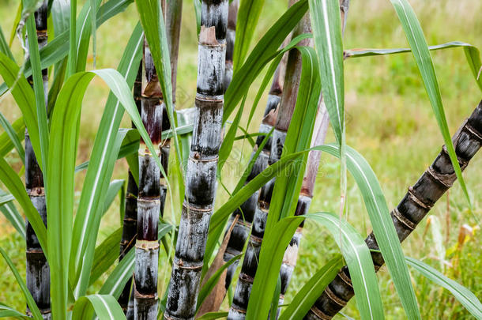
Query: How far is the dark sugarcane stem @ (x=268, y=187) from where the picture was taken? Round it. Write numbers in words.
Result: One hundred sixteen centimetres.
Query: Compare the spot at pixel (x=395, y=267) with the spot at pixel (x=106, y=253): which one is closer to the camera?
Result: The spot at pixel (x=395, y=267).
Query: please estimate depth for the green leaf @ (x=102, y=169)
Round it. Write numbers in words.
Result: One hundred three centimetres.
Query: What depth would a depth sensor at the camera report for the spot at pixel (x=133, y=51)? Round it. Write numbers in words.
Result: One hundred six centimetres.
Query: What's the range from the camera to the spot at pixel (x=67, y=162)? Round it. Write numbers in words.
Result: Ninety-eight centimetres.
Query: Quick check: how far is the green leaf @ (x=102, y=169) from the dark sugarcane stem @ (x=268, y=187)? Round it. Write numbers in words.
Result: Twenty-eight centimetres.
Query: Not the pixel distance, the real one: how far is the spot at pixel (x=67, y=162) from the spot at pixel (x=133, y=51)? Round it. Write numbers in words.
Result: Nineteen centimetres.
